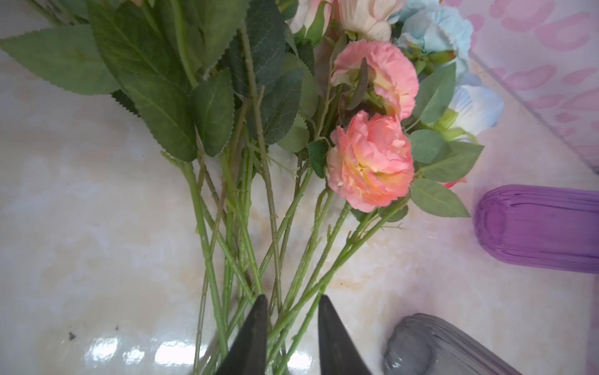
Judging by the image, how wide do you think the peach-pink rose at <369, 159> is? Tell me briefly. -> That'd be about 7.1 cm.
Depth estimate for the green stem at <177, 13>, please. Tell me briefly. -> Looks like 10.1 cm.
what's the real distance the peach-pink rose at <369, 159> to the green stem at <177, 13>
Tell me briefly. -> approx 13.5 cm
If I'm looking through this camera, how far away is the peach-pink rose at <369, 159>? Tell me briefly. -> It's roughly 15.1 cm from the lens.
